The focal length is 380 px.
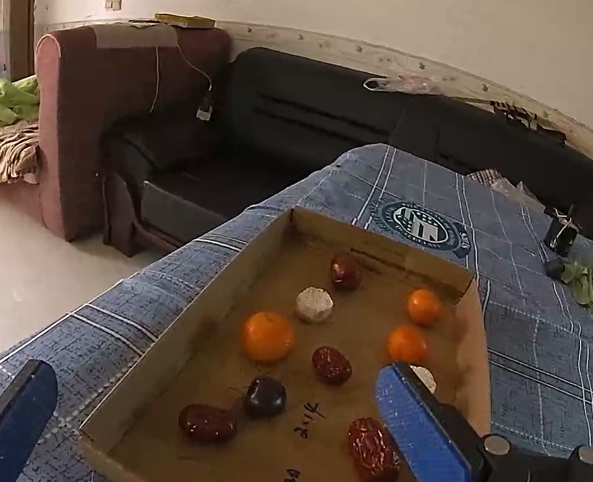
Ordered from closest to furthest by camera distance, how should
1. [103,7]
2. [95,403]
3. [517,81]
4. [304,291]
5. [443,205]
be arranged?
[95,403] → [304,291] → [443,205] → [517,81] → [103,7]

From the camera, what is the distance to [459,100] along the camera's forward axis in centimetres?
141.4

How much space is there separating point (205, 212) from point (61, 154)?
64.1 cm

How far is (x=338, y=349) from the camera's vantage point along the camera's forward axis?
0.277m

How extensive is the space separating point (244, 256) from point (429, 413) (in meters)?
0.235

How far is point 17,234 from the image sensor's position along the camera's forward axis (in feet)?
4.689

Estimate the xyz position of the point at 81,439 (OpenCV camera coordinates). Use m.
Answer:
(-0.095, 0.093, 0.138)

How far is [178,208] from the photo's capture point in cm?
123.9

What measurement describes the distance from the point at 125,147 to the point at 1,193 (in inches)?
40.85

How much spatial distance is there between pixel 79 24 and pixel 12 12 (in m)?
0.736

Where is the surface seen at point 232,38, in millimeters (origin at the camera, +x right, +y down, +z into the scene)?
(-297, -1083, 1820)

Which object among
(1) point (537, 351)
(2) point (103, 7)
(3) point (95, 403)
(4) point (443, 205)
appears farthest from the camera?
(2) point (103, 7)

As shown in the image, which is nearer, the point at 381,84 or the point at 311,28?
the point at 381,84

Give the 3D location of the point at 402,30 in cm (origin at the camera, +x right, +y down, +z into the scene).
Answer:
(51.7, -92.4, 147.6)

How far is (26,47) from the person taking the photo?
234.5 cm

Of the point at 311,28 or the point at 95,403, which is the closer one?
the point at 95,403

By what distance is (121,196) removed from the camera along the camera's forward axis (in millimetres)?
1392

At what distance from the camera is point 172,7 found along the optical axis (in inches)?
73.83

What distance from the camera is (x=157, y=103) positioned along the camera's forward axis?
149.4 cm

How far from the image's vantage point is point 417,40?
147.1cm

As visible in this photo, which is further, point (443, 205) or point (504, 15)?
point (504, 15)

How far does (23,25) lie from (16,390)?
3.580 metres
